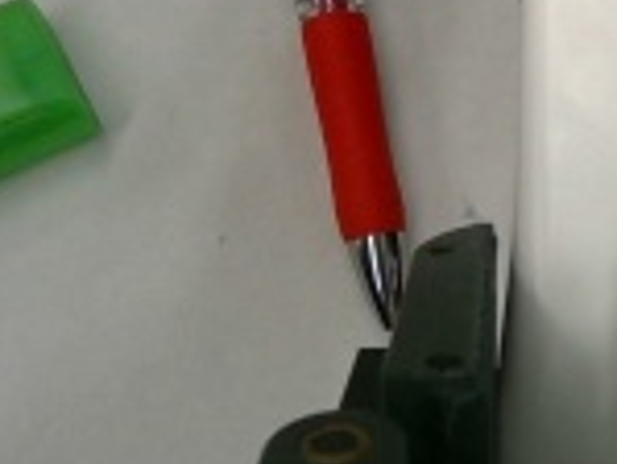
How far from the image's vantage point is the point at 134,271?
164 millimetres

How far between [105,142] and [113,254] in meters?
0.02

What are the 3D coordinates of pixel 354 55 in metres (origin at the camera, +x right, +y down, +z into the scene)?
(0.008, -0.030, 0.156)

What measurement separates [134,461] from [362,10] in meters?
0.09

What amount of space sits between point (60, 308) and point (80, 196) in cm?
1.9

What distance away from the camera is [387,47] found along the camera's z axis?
0.17m

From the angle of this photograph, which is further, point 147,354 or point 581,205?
point 147,354

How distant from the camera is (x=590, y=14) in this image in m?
0.08

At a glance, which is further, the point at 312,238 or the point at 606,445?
the point at 312,238

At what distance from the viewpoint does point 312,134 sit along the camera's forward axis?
0.541 feet

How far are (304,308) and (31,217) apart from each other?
4.8cm

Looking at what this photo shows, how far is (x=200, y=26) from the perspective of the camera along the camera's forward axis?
168mm

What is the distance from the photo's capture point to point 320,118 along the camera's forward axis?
0.517ft

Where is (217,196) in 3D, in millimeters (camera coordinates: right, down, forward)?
(-15, -6, 164)

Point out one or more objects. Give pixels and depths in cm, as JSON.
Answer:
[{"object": "white tube", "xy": [606, 213], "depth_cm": 7.9}, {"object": "red pen", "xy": [333, 51], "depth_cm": 15.6}]

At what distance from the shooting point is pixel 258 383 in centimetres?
16.0

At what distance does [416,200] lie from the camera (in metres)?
0.16
